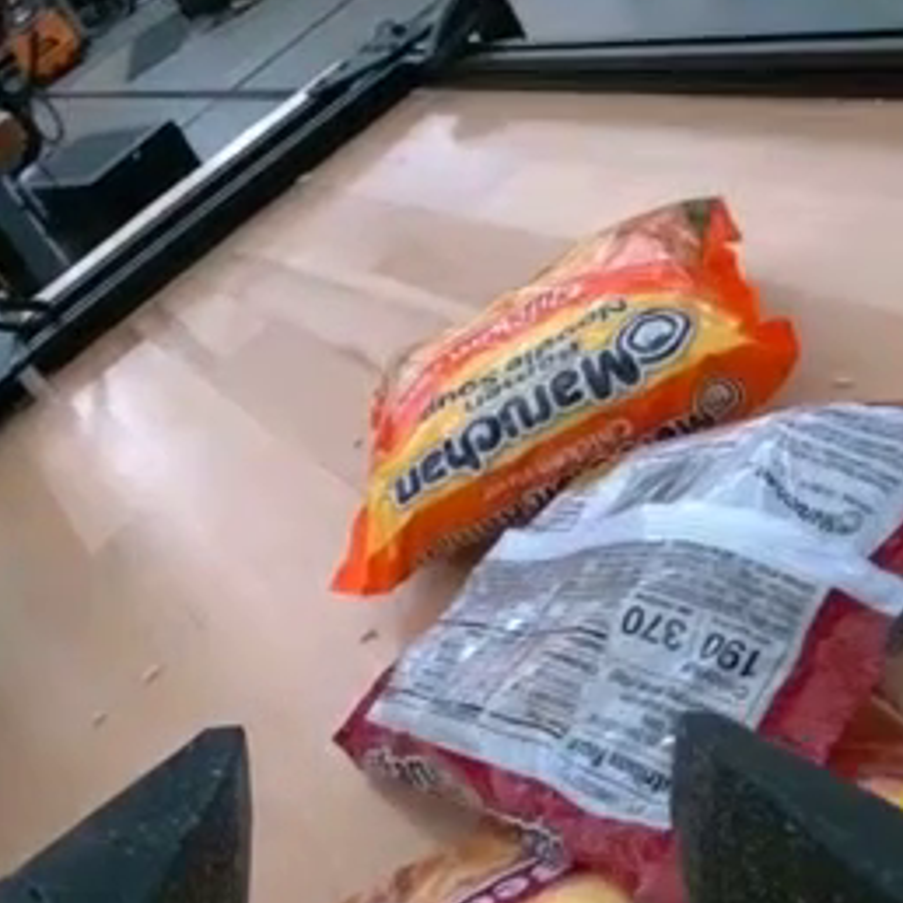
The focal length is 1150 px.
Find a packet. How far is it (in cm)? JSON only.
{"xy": [621, 355], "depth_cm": 30.7}
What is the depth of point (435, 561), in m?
0.356
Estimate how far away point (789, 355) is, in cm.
29.5
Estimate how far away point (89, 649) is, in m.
0.432
